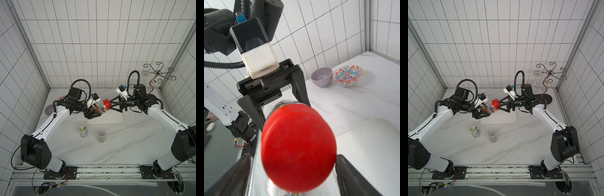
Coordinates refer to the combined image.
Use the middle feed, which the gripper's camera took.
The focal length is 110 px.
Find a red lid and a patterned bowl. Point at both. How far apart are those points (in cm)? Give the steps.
Red lid: at (298, 145), depth ≈ 8.3 cm
Patterned bowl: at (347, 75), depth ≈ 54.2 cm
Offset in the image plane ≈ 30.3 cm
Depth offset = 54.2 − 8.3 = 45.9 cm
Straight-line distance = √(offset in the image plane² + depth offset²) = √(30.3² + 45.9²) = 55.0 cm
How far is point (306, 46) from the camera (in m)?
0.633
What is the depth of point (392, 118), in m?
0.344
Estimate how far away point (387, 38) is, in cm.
51.8
